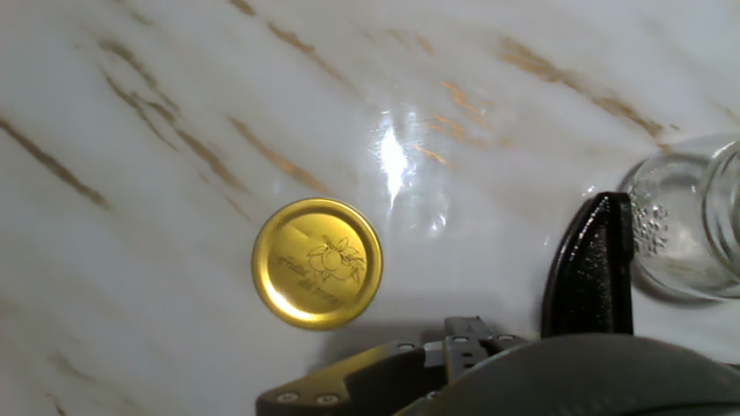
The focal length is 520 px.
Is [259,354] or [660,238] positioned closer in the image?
[660,238]

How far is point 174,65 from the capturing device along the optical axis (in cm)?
30.1

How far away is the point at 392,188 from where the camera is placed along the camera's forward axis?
0.296 m

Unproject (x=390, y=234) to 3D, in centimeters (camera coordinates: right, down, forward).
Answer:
(0.7, 1.3, 29.4)

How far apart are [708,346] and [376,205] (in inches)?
7.81

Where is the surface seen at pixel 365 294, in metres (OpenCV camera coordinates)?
(-0.006, 0.046, 0.283)

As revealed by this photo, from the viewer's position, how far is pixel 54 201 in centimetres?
29.6

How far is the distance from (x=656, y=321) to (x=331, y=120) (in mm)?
213

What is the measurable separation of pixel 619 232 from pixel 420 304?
110 mm

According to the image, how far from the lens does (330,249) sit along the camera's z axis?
28.2 centimetres

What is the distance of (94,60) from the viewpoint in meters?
0.301

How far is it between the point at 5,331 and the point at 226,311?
4.86 inches

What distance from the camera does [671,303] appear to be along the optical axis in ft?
0.952

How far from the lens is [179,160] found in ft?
0.976

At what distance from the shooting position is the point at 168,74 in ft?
0.986

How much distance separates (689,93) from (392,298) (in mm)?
205

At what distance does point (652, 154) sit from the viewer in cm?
29.6

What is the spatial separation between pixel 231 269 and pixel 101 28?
0.159 meters

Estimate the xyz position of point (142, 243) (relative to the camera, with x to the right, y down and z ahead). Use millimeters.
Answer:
(-132, 19, 294)

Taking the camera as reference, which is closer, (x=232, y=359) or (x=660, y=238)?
(x=660, y=238)

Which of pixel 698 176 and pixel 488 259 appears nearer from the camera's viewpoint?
pixel 698 176
